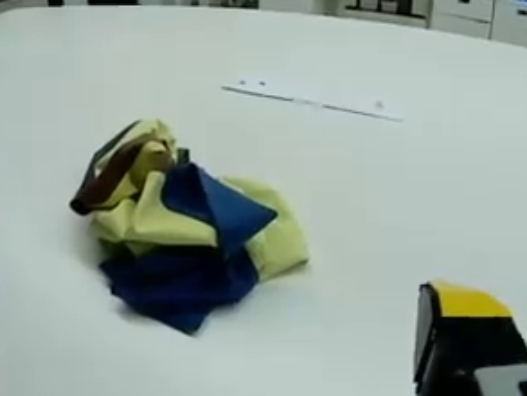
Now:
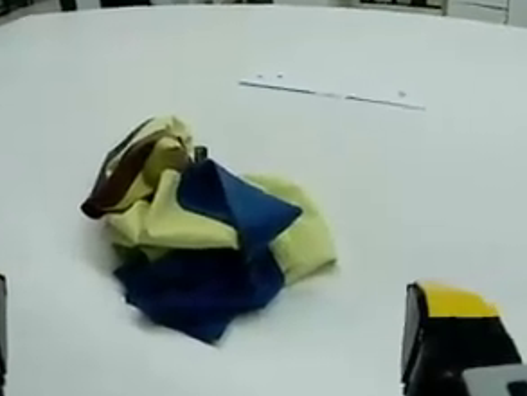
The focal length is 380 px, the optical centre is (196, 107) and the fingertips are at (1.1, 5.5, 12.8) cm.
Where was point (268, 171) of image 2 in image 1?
[247, 175]
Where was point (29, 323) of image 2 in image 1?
[18, 313]
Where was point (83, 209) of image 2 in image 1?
[72, 206]
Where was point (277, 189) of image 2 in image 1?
[254, 193]
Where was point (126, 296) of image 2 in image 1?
[111, 287]
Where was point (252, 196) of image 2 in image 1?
[231, 198]
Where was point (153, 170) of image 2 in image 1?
[140, 171]
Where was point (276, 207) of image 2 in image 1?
[252, 210]
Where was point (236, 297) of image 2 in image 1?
[213, 292]
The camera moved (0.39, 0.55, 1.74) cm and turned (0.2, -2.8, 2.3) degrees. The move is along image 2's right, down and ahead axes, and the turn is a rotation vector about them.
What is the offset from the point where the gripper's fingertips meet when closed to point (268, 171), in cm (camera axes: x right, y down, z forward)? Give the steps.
In image 1: (247, 175)
Lens distortion: small
Corrected for the turn = (247, 175) rotated by (-0.2, 2.8, -2.3) degrees = (269, 174)
Shift in y = 174 - 171 = 3 px, too small to triangulate
Estimated depth ≈ 38.3 cm
Right of the camera ≈ 7.5 cm
Down from the camera ≈ 6.7 cm
From the fingertips = (right, down, depth) - fingertips = (7.5, 6.7, 38.3) - (1.1, 5.5, 12.8) = (6.4, 1.2, 25.5) cm
If I closed now, would that point be between the fingertips? no
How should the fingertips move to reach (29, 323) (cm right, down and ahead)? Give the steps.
In image 1: (18, 313)
Lens distortion: too large to triangulate
Estimated depth ≈ 23.8 cm
Right of the camera ≈ -12.9 cm
Down from the camera ≈ 16.6 cm
From the fingertips = (right, down, depth) - fingertips = (-12.9, 16.6, 23.8) - (1.1, 5.5, 12.8) = (-14.0, 11.1, 11.0) cm
If I closed now, would that point be between the fingertips? no
